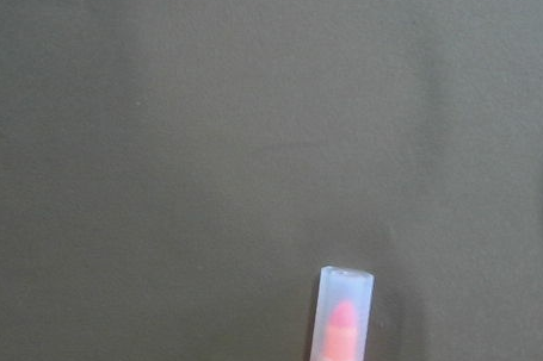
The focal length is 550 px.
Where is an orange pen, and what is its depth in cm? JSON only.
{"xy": [344, 298], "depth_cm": 16.5}
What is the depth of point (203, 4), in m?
0.174
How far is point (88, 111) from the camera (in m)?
0.174
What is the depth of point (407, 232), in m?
0.170
